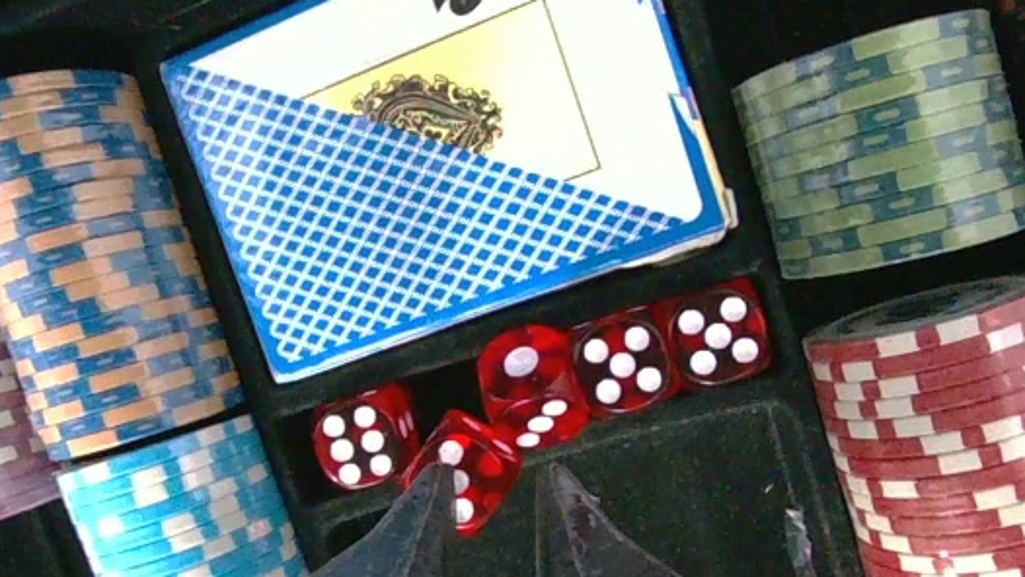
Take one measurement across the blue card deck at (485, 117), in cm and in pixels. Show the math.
Actual size ≈ 9.0 cm
Endpoints: (213, 211), (678, 52)
Apparent size = sqrt((678 - 213)^2 + (211 - 52)^2) = 491 px
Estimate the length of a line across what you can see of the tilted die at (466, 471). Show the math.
Actual size ≈ 1.9 cm
Endpoints: (427, 439), (503, 500)
Apparent size = sqrt((503 - 427)^2 + (500 - 439)^2) = 97 px
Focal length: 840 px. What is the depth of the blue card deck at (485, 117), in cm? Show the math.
Distance from the camera = focal length * actual size / apparent size = 840 * 9.0 / 491 = 15.4 cm
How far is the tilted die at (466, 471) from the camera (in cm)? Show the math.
Distance from the camera = focal length * actual size / apparent size = 840 * 1.9 / 97 = 16.5 cm
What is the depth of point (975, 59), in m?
0.12
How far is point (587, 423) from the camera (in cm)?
16.3
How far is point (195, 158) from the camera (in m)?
0.16
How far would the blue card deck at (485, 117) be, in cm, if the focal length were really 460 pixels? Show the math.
Distance from the camera = focal length * actual size / apparent size = 460 * 9.0 / 491 = 8.4 cm
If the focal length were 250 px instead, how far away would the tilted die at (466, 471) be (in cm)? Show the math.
Distance from the camera = focal length * actual size / apparent size = 250 * 1.9 / 97 = 4.9 cm
